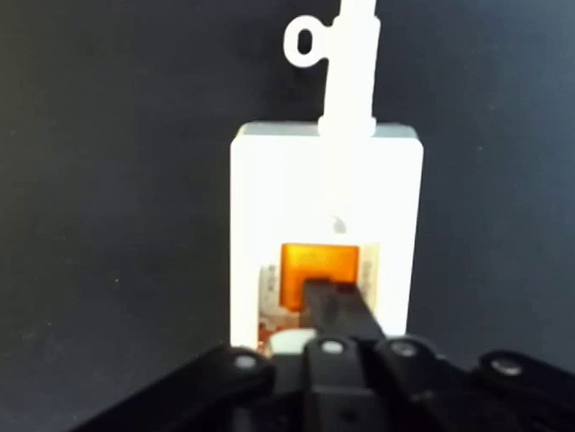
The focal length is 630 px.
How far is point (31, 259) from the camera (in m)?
0.23
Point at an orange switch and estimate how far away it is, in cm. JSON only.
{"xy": [317, 264], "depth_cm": 17.4}
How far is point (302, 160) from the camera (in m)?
0.17
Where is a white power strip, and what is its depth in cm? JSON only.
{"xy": [281, 186], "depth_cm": 17.1}
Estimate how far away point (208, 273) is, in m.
0.22
